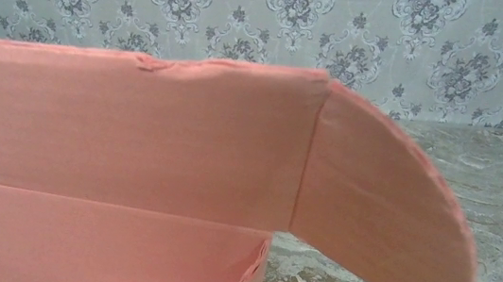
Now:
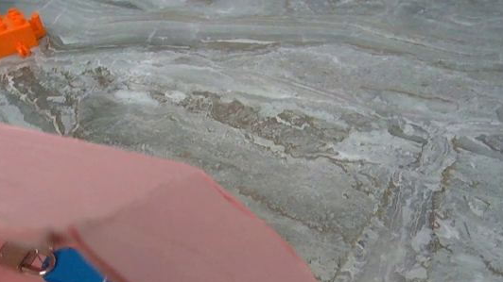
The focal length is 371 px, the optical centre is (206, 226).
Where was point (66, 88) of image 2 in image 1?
hidden
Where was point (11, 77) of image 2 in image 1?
hidden
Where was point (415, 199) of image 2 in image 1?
out of view
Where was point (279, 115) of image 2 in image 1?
[299, 274]
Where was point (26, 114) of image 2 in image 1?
hidden
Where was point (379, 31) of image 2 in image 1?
hidden
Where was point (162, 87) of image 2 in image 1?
hidden
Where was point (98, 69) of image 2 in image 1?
hidden
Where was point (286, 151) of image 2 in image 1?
out of view
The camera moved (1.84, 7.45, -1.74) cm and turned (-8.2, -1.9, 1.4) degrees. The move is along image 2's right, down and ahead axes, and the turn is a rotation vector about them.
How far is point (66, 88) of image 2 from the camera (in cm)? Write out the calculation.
Same point in image 1: hidden, so can't triangulate
Estimated depth ≈ 29.5 cm
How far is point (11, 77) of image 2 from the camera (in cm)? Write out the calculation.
Same point in image 1: hidden, so can't triangulate
Estimated depth ≈ 30.8 cm
